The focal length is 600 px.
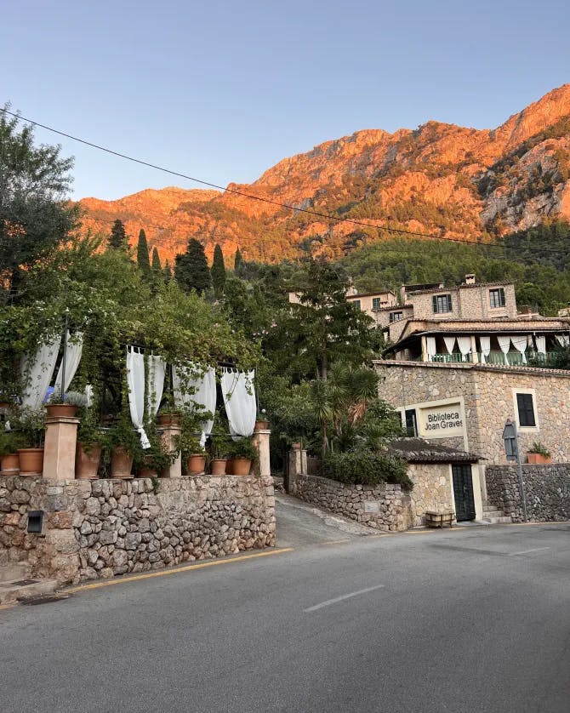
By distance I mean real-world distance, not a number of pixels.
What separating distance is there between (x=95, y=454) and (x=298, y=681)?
22.2 feet

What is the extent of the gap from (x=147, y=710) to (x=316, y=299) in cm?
3248

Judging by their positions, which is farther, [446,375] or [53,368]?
[446,375]

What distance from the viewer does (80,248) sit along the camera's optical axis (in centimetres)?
2153

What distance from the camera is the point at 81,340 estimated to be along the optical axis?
446 inches

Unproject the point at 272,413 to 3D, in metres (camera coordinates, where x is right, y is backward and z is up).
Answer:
(-0.49, -23.72, -2.24)

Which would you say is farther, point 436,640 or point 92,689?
point 436,640

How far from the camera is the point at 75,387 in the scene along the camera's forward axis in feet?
36.8

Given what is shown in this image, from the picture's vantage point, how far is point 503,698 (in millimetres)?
4617

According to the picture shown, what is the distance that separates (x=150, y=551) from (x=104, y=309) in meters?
4.71

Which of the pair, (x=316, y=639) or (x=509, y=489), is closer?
(x=316, y=639)

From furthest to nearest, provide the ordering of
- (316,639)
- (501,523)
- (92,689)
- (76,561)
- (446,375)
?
1. (446,375)
2. (501,523)
3. (76,561)
4. (316,639)
5. (92,689)

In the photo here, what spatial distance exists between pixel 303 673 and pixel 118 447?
22.7ft

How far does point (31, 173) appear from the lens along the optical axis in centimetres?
1872

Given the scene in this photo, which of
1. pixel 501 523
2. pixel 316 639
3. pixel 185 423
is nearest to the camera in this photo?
pixel 316 639

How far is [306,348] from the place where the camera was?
3525 centimetres

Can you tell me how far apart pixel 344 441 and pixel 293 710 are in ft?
58.4

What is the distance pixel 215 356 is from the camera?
1441 cm

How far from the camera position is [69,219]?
19.1 m

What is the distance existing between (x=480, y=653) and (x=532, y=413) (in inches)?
974

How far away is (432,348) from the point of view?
44.3m

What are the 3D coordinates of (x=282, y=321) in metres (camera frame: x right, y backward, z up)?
(-0.18, -35.91, 2.12)

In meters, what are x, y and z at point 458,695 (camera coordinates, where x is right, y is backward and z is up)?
(1.36, -4.69, -2.65)
